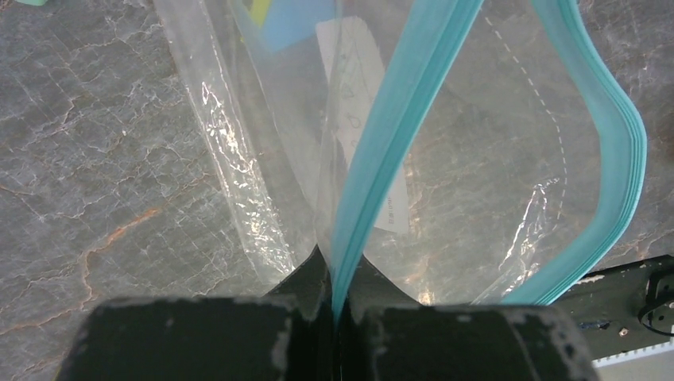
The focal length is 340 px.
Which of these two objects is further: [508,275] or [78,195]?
[508,275]

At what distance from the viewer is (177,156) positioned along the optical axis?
264mm

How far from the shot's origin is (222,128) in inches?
10.27

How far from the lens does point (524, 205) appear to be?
12.31 inches

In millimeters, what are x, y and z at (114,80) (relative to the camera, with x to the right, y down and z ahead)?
(-162, -79, 242)

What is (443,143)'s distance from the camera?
0.931 ft

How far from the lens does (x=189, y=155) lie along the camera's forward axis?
0.27 metres

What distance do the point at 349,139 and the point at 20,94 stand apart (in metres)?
0.23

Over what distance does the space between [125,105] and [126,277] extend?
0.482 feet

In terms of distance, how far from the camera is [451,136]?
0.28m

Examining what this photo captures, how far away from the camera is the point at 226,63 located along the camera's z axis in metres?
0.25

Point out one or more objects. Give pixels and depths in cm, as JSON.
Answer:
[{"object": "zip-top bag", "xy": [493, 158], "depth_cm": 29.3}, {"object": "table", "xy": [95, 158], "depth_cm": 25.8}]

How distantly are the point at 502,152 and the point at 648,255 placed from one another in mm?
210

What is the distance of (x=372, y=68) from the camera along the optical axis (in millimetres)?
258

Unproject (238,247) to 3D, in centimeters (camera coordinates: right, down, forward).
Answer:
(-9.0, 4.8, 29.5)

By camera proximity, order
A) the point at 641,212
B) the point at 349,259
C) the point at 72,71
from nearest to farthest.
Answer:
1. the point at 349,259
2. the point at 72,71
3. the point at 641,212

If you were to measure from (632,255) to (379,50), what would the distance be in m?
0.33

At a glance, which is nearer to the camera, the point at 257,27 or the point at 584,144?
the point at 257,27
